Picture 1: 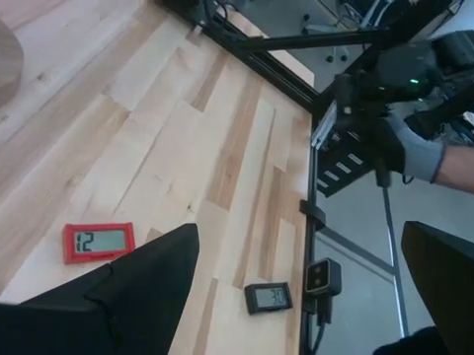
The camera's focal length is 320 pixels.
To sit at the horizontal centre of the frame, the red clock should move right.
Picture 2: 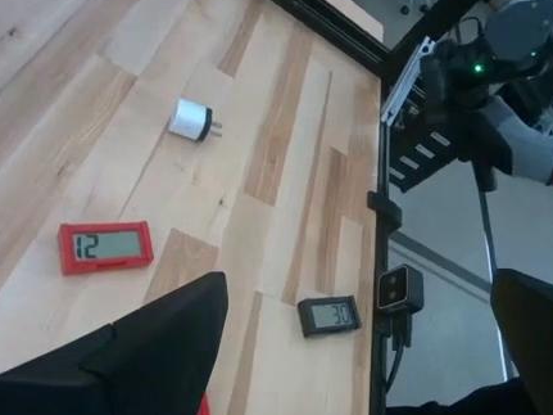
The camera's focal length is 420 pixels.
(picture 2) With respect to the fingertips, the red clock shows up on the left side of the frame.
